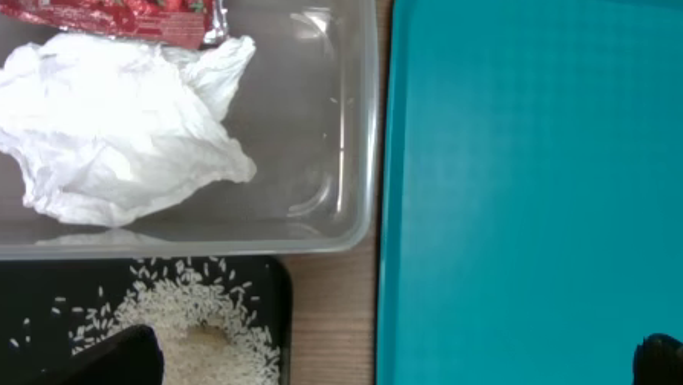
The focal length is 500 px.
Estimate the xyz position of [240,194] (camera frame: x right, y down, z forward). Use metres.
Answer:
(-0.073, 0.001, 0.378)

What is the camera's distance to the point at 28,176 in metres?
0.35

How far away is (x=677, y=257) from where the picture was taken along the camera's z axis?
394 millimetres

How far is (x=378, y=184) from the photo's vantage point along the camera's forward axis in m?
0.38

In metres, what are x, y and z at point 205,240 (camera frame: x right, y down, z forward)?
(-0.083, 0.030, 0.320)

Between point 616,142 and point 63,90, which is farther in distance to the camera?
point 616,142

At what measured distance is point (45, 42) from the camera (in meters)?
0.37

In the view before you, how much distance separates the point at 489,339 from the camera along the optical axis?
38.6cm

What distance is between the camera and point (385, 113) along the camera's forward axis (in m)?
0.38

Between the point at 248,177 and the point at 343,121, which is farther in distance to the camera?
the point at 343,121

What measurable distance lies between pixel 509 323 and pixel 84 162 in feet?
1.08

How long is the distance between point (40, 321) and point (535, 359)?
366mm

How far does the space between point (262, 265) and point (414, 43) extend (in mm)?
206

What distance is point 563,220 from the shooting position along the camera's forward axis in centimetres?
39.0

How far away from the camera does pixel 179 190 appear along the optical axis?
0.35m

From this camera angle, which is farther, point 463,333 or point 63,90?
point 463,333

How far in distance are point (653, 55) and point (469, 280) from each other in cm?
25.0

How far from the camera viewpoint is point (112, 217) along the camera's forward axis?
0.34 m

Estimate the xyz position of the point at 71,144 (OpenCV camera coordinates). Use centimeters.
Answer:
(-17.5, -3.2, 34.5)

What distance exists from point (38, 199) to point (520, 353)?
36.4cm

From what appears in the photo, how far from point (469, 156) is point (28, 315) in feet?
1.10
